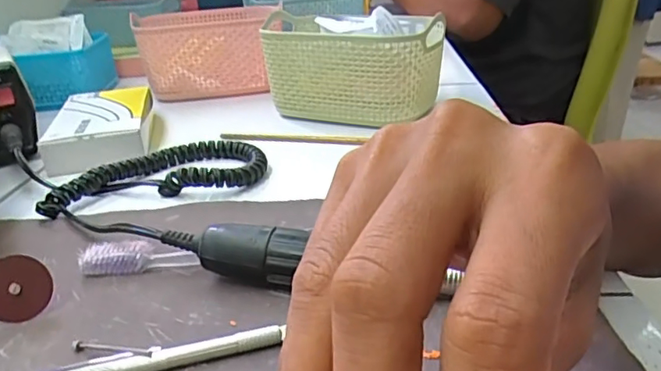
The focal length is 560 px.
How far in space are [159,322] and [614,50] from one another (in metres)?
1.039

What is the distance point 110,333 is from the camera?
25.6 cm

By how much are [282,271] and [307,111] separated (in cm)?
27.5

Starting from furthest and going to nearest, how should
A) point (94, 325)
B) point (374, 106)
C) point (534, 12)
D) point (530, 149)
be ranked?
point (534, 12), point (374, 106), point (94, 325), point (530, 149)

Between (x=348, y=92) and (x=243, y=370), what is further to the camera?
(x=348, y=92)

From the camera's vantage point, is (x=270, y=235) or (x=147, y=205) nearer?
(x=270, y=235)

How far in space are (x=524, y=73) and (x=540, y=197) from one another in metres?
1.100

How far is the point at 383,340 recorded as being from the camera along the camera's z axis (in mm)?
104

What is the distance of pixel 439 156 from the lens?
126 mm

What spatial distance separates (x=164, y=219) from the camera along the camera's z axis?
35.5 cm

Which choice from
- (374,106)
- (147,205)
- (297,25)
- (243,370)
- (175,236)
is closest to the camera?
(243,370)

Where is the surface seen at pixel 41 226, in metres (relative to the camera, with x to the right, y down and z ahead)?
(-0.187, 0.026, 0.360)

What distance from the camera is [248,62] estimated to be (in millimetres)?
613

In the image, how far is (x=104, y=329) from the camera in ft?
0.854

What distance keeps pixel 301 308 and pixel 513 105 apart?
1.104 metres

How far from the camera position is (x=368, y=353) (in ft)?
0.342

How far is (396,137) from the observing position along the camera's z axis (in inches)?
5.79

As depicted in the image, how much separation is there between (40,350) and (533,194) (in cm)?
23.0

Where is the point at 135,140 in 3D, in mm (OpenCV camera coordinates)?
(-157, -36, 446)

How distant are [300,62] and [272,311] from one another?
0.290m

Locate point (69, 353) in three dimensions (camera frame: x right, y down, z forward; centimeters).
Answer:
(-11.5, 7.4, 24.5)

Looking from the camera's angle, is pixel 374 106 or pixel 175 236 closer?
pixel 175 236

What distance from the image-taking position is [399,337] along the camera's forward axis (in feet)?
0.340
